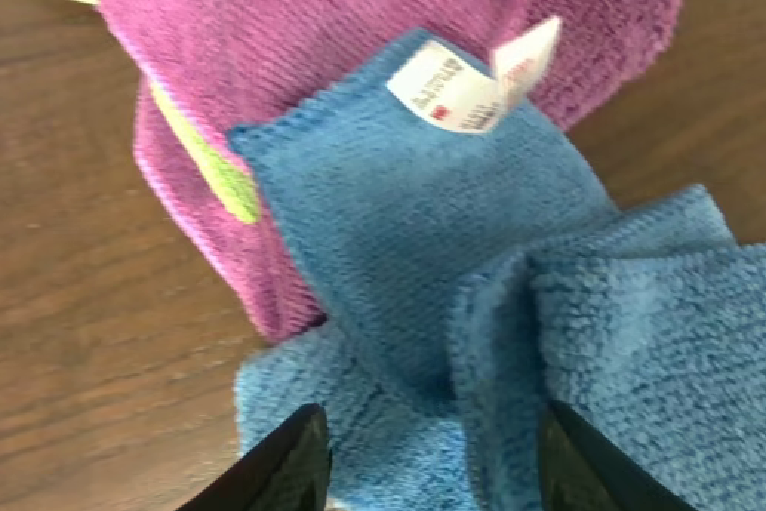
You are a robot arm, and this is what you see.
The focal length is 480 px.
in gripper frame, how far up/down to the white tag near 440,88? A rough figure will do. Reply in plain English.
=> The up/down move of the end effector in its own frame that lines it up with the white tag near 440,88 is 6 centimeters up.
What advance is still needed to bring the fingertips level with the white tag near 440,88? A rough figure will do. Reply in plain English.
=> Along the tool axis, the white tag near 440,88 sits beyond the tool tip by 3 centimeters.
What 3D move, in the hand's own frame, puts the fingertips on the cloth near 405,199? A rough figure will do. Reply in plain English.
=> The TCP reaches the cloth near 405,199 after a tool-frame translation of 1 centimeter left, 4 centimeters up and 3 centimeters forward.
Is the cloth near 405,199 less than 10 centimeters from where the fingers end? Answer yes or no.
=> yes
